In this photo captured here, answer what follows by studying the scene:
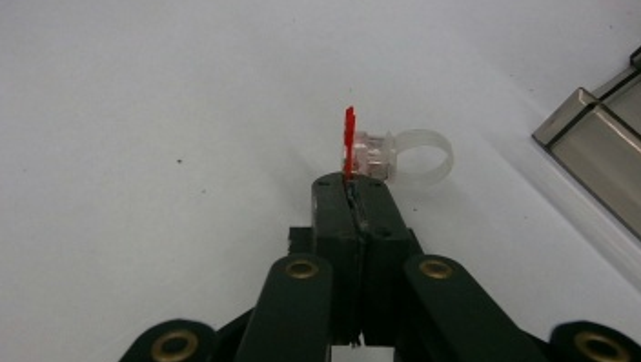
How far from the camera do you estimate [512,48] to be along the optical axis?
0.545ft

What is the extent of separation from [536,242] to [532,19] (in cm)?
10.2

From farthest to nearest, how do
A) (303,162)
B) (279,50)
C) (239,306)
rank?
(279,50) → (303,162) → (239,306)

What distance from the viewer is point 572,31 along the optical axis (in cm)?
17.0

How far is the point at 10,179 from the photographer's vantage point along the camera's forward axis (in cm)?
13.8

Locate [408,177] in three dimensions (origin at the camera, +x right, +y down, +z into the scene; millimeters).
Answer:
(31, -1, 141)

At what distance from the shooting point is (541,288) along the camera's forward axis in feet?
0.413

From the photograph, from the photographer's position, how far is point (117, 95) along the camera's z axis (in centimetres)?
15.3

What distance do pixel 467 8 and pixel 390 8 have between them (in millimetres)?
34

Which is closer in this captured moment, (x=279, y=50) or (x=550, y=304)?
(x=550, y=304)

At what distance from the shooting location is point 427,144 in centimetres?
14.7

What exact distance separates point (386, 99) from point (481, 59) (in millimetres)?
45

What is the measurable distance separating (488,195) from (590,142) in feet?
0.113

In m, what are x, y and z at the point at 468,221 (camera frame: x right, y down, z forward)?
(0.050, 0.014, 0.135)

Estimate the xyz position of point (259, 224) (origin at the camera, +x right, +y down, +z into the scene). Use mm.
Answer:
(-21, 15, 133)

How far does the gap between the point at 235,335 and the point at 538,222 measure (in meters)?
0.114

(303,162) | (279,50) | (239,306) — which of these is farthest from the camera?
(279,50)

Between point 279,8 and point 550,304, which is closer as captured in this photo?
point 550,304

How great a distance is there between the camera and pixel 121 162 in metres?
0.141

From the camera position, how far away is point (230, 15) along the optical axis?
17.1cm

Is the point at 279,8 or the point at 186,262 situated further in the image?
the point at 279,8

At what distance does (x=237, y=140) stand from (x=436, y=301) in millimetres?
102

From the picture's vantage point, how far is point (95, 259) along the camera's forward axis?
0.127 metres
